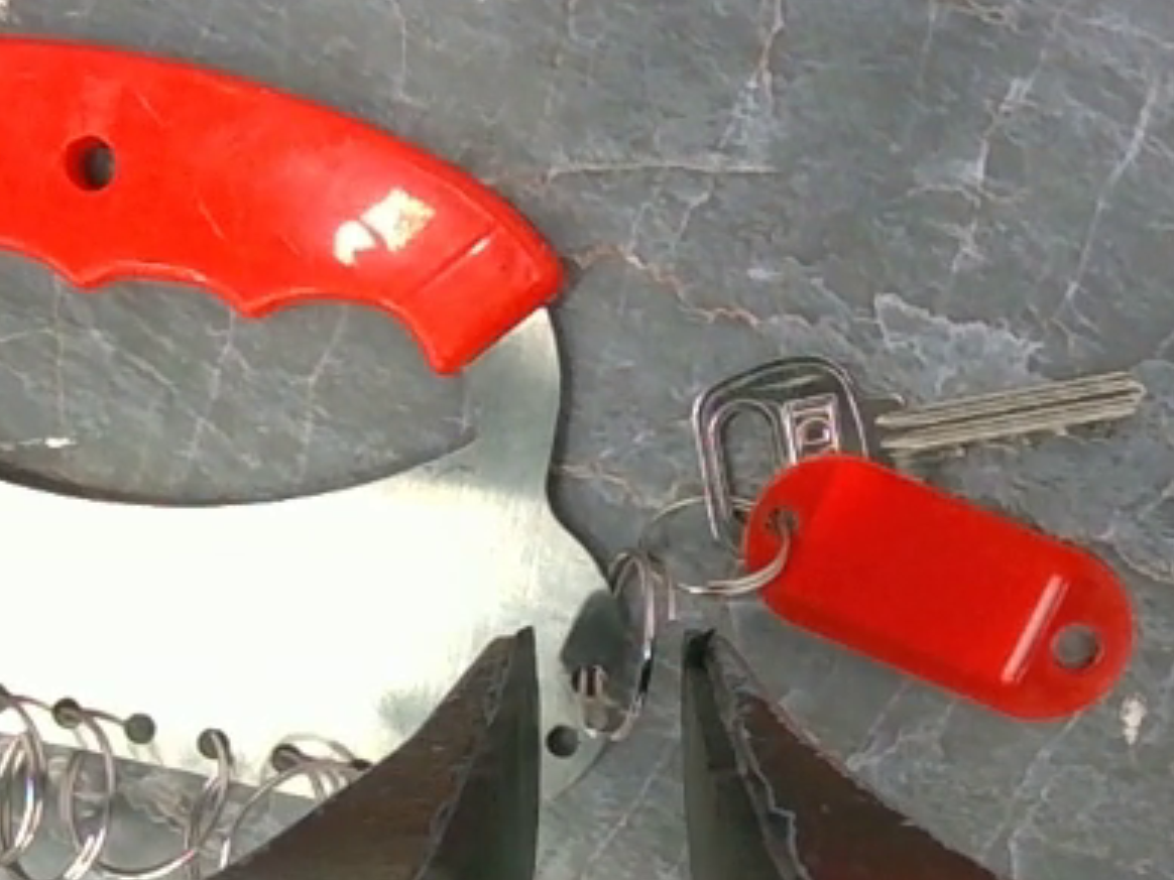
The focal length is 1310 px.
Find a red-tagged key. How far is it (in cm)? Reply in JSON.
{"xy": [954, 594], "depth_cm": 15.7}
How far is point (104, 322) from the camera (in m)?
0.168
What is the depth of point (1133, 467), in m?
0.157
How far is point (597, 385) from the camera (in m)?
0.163
